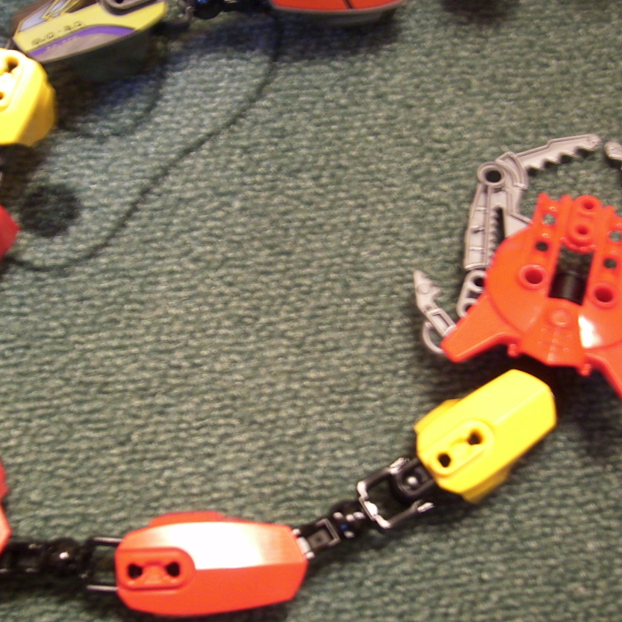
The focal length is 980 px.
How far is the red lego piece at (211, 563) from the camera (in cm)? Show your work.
Edges: (115, 569), (304, 554)
Actual span ≈ 4.7 cm
Span in the image = √((304 - 115)² + (569 - 554)²) = 190 px
Distance from the camera = focal length · actual span / span in the image = 980 · 4.7 / 190 = 24.2 cm
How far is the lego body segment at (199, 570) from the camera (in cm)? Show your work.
Edges: (115, 564), (307, 564)
Actual span ≈ 4.8 cm
Span in the image = 307 - 115 = 192 px
Distance from the camera = focal length · actual span / span in the image = 980 · 4.8 / 192 = 24.5 cm
